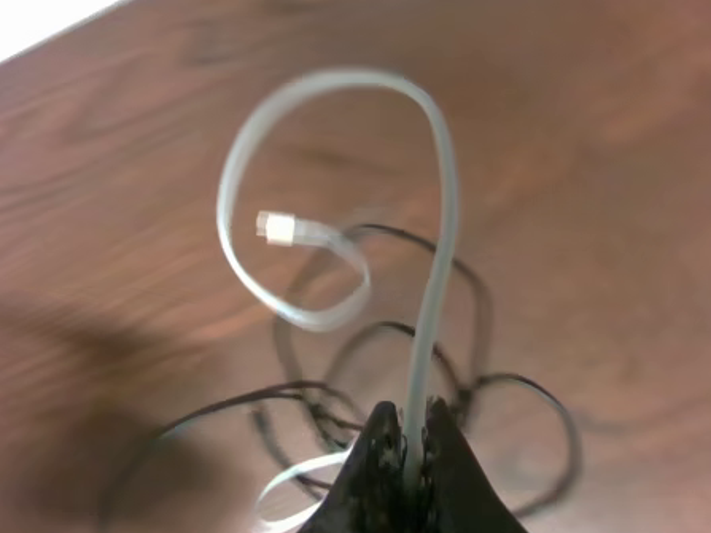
If I'm looking through this camera, how far away is point x=649, y=357, in millimeters?
Answer: 406 millimeters
Estimate how far from the lens point x=390, y=159 is. Use millimeters.
Answer: 470 millimeters
Which sits closer to the camera, point x=53, y=169 or point x=404, y=328, in this frame?
Answer: Point x=404, y=328
How far does point x=26, y=268 lie from the point of view of this shot, in millimeters?
Answer: 505 millimeters
Measure the straight-line distance from point x=26, y=268 to point x=404, y=328. Use millimeters.
Answer: 358 millimeters
Distance of point x=390, y=159 relative to point x=218, y=396, in millimeters?
Answer: 258 millimeters
Estimate the distance from the camera to point x=229, y=70. Use millimeters.
Answer: 510 millimeters
how far away is point x=218, y=396 from the camera in this shot
Use millimeters.
Answer: 456 millimeters
